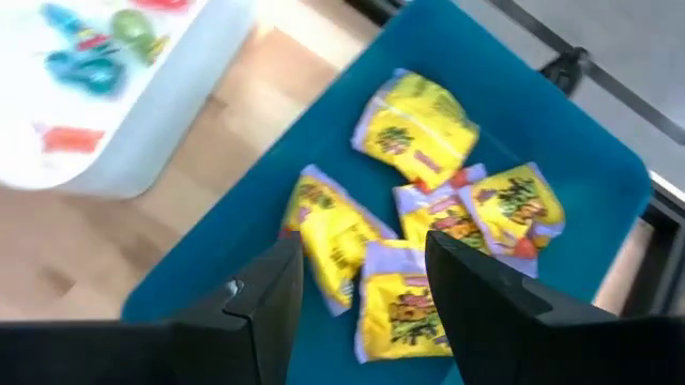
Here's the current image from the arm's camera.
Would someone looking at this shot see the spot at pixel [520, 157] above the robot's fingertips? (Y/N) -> Y
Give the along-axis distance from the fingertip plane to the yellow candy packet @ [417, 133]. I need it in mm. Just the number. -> 152
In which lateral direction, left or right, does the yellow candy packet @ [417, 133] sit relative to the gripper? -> right
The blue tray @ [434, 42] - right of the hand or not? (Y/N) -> Y
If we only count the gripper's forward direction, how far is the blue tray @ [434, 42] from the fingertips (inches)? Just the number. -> 6.4
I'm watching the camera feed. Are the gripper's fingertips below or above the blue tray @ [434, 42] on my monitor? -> below
